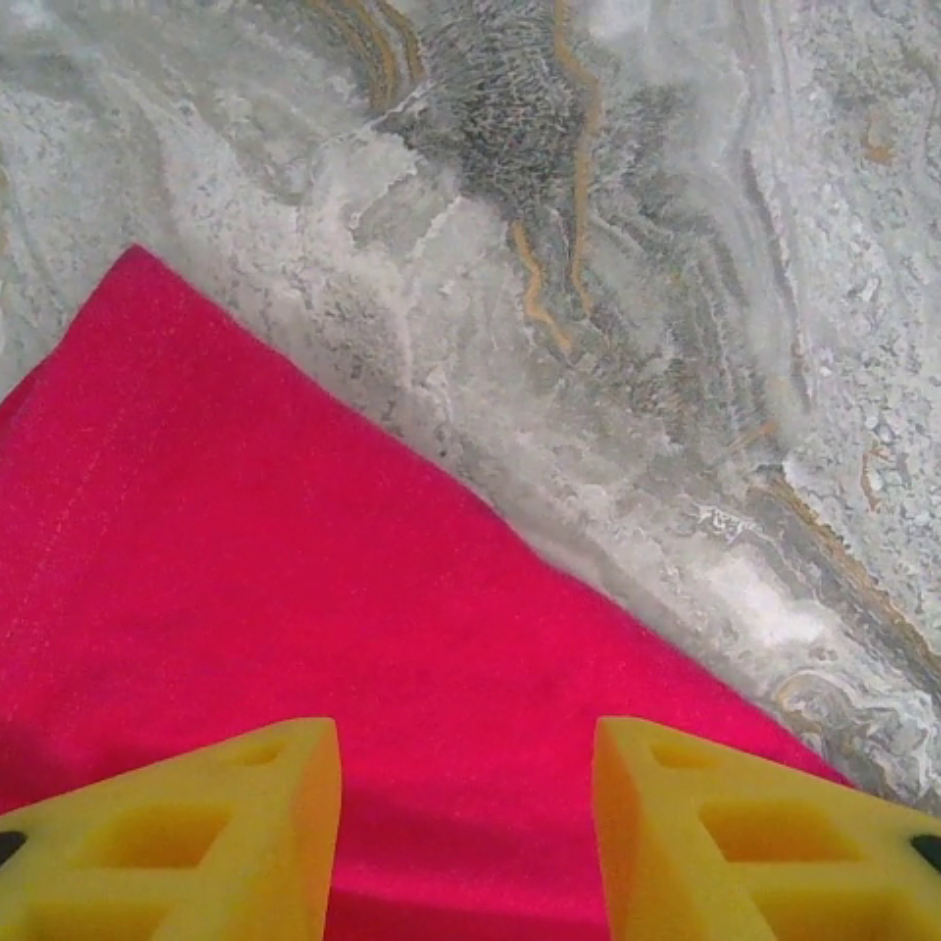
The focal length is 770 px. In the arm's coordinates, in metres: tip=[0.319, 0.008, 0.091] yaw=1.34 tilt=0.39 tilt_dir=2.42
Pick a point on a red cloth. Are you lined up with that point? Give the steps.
Red cloth: pixel (177, 553)
Going straight down, the gripper lands at: (402, 606)
Error right in the image ≈ -0.044 m
Error up in the image ≈ 0.013 m
Image right, in the arm's axes = (cos(yaw), sin(yaw)) = (cos(1.34), sin(1.34)) = (0.229, 0.973)
Image up, in the arm's axes = (-sin(yaw), cos(yaw)) = (-0.973, 0.229)
Move = error right · image right + error up · image up = -0.044 · (0.229, 0.973) + 0.013 · (-0.973, 0.229) = (-0.023, -0.040) m
Target = tip + move = (0.319, 0.008) + (-0.023, -0.040) = (0.296, -0.032) m
Length of the move = √((-0.023)² + (-0.040)²) = 0.046 m
Lined up (within 0.02 m)? 0.046 ≥ 0.02, so no
